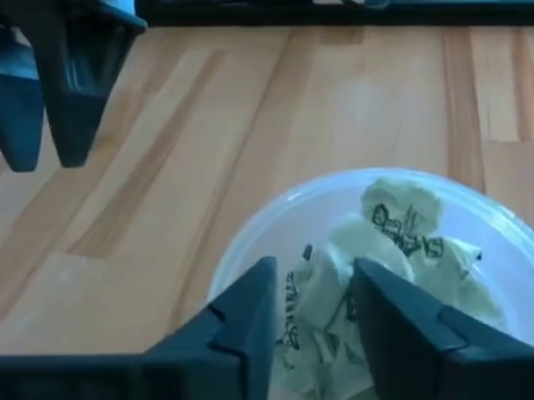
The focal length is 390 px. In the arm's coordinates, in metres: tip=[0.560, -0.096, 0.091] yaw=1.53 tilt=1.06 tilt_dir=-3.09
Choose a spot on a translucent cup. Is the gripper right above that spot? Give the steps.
Translucent cup: pixel (520, 272)
Going straight down, the gripper lands at: (323, 278)
Gap right in the image ≈ 0.062 m
Gap up in the image ≈ 0.009 m
Image right, in the arm's axes = (cos(yaw), sin(yaw)) = (cos(1.53), sin(1.53)) = (0.041, 0.999)
Image up, in the arm's axes = (-sin(yaw), cos(yaw)) = (-0.999, 0.041)
Move = gap right × image right + gap up × image up = 0.062 × (0.041, 0.999) + 0.009 × (-0.999, 0.041) = (-0.006, 0.062) m
New position = tip + move = (0.560, -0.096) + (-0.006, 0.062) = (0.554, -0.034) m
Distance to move = √((-0.006)² + 0.062²) = 0.062 m
Lined up (within 0.02 m)? 0.062 ≥ 0.02, so no
